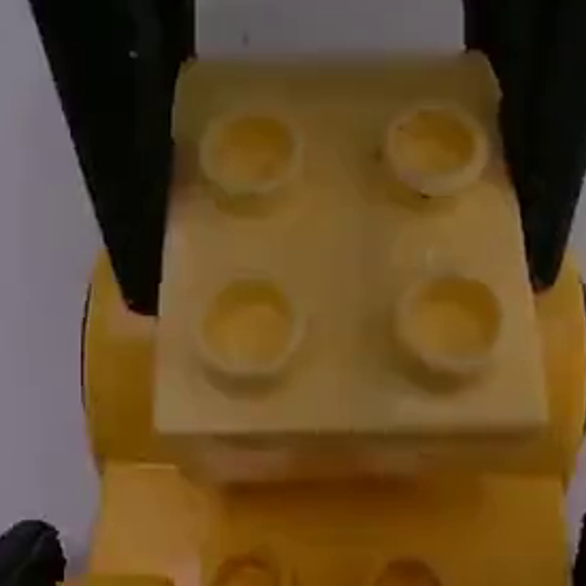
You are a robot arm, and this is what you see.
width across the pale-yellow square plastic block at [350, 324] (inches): 1.3
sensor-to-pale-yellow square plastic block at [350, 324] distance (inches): 2.9
